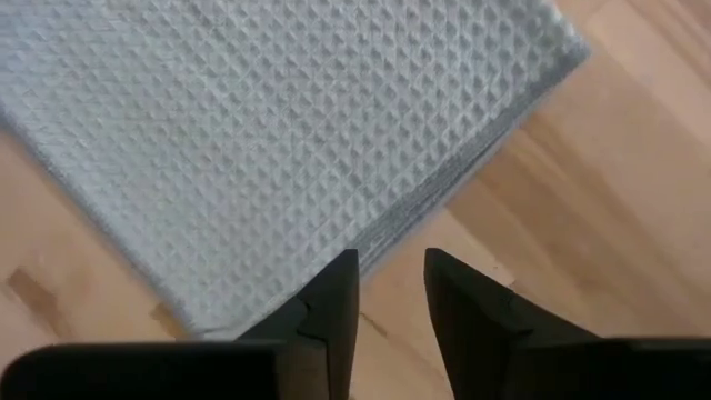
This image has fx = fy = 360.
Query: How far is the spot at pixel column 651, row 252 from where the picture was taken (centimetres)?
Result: ~14.4cm.
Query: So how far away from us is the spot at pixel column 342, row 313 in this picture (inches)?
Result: ~2.8in.
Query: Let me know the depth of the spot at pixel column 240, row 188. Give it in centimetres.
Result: ~15.6cm.
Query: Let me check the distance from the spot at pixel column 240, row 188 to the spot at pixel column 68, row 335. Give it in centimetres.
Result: ~11.2cm.
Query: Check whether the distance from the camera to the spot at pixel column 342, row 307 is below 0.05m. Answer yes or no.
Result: No.
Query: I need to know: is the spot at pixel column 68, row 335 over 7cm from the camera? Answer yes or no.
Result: Yes.
